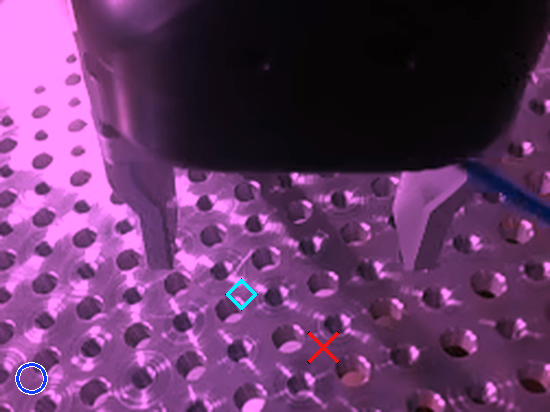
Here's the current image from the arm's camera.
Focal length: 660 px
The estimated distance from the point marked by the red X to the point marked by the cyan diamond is 3.0 cm.
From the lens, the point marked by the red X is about 18.2 cm away.
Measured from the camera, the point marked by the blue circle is 19.0 cm away.
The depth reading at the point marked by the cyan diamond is 19.7 cm.
